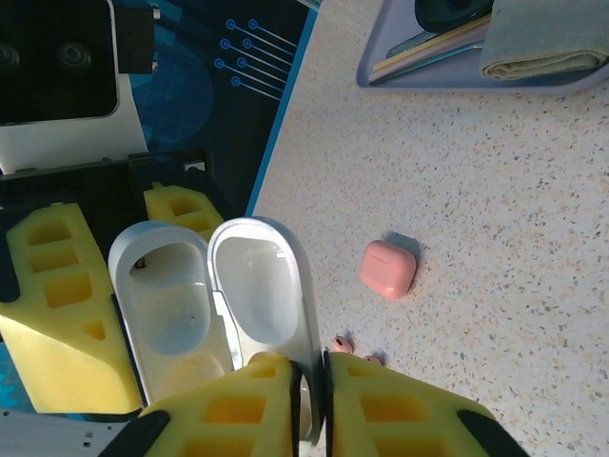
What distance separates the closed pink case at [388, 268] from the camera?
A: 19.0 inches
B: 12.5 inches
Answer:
B
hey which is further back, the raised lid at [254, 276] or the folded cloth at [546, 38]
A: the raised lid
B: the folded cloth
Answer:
B
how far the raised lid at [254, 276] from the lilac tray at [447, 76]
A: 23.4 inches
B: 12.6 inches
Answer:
B
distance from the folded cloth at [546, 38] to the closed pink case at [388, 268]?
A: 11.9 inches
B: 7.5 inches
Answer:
B
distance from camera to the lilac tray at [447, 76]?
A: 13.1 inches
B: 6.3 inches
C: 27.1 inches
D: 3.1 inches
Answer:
A
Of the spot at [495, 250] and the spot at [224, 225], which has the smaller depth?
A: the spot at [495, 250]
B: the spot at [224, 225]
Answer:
B
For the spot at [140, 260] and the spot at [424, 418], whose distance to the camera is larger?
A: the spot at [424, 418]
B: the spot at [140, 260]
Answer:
B
